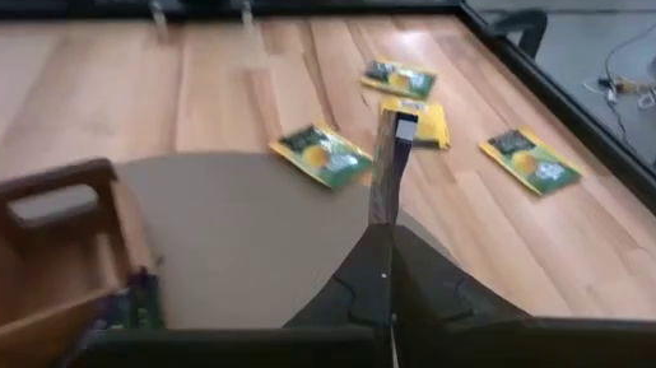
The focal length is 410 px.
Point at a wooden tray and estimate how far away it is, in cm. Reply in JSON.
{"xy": [59, 251], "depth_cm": 25.6}
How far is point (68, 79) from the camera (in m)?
0.411
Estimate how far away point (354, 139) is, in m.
0.383
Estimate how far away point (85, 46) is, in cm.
46.1
